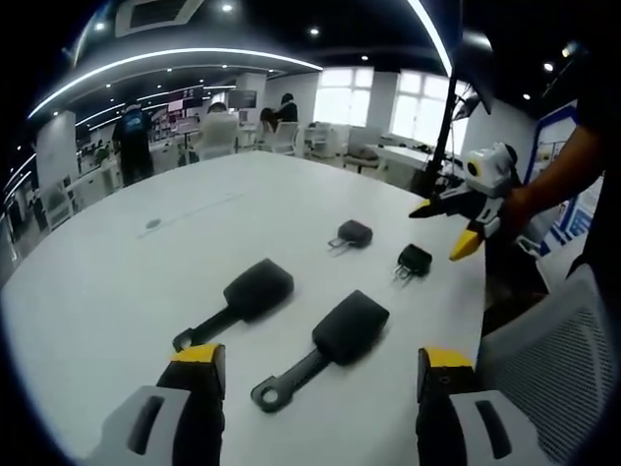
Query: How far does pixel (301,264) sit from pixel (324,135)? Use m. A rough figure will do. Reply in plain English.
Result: I'd say 4.20 m.
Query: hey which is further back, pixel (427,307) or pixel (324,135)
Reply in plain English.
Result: pixel (324,135)
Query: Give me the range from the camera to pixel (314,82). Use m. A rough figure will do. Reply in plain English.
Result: Depth: 4.08 m.
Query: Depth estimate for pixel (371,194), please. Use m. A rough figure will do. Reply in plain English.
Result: 0.57 m, roughly.
